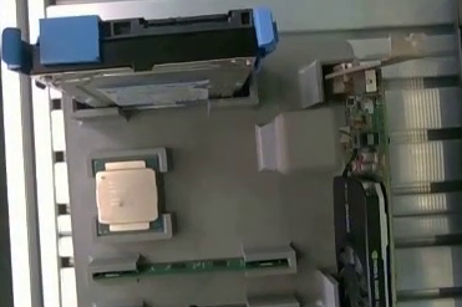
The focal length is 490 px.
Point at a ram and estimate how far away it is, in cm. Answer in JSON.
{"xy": [189, 267], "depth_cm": 34.9}
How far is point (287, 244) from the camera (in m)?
0.36
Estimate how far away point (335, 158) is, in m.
0.22
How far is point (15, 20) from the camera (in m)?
0.37
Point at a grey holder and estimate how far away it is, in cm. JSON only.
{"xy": [294, 146], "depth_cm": 22.4}
